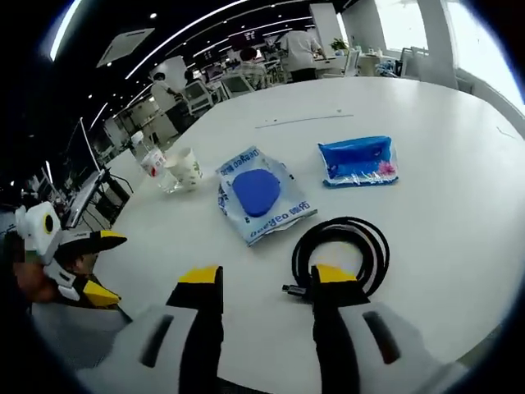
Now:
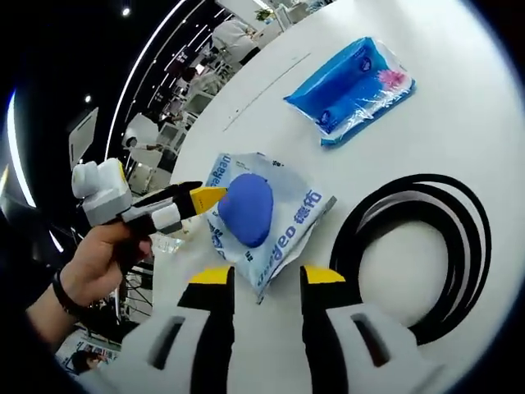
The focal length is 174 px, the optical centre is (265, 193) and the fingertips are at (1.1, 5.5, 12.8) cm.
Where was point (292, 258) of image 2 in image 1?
[281, 229]
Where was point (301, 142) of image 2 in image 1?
[311, 173]
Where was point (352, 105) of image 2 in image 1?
[352, 171]
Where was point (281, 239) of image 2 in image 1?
[278, 217]
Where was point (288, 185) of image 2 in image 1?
[293, 192]
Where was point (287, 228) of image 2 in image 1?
[283, 213]
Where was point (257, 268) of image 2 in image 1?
[251, 228]
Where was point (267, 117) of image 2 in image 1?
[297, 143]
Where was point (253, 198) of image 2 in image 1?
[265, 188]
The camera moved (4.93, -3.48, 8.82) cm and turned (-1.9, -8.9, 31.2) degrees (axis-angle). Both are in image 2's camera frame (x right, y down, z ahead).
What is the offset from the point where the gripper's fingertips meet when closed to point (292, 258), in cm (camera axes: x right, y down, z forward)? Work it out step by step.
In image 1: (281, 229)
Lens distortion: small
Without the rotation = (281, 229) rotated by (1.9, 8.9, -31.2) degrees = (323, 203)
Disparity in y = 203 - 258 = -55 px
Pixels from centre = 203 - 193 = 10 px
Depth = (focal length × move down - pixels from centre × move ahead) / disparity = (174 × (-3.48) - 10 × 8.82) / (-55) = (-605.52 - 88.2) / (-55) = -693.72 / (-55) = 12.6 cm
Right of the camera ≈ 2.1 cm
Down from the camera ≈ 4.9 cm
From the fingertips = (right, down, depth) - fingertips = (2.1, 4.9, 12.6) - (1.1, 5.5, 12.8) = (1.0, -0.6, -0.2) cm
Is that point where the fingertips would close? yes
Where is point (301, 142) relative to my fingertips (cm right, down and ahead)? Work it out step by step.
In image 1: (311, 173)
Lens distortion: small
Without the rotation = (311, 173) rotated by (1.9, 8.9, -31.2) degrees = (320, 137)
Disparity in x = 320 - 301 = 19 px
Pixels from centre = 320 - 265 = 55 px
Depth = (focal length × move right - pixels from centre × move ahead) / disparity = (174 × 4.93 - 55 × 8.82) / 19 = (857.82 - 485.1) / 19 = 372.72 / 19 = 19.6 cm
Right of the camera ≈ 4.3 cm
Down from the camera ≈ -6.1 cm
From the fingertips = (right, down, depth) - fingertips = (4.3, -6.1, 19.6) - (1.1, 5.5, 12.8) = (3.2, -11.6, 6.8) cm
Is that point where the fingertips would close? no
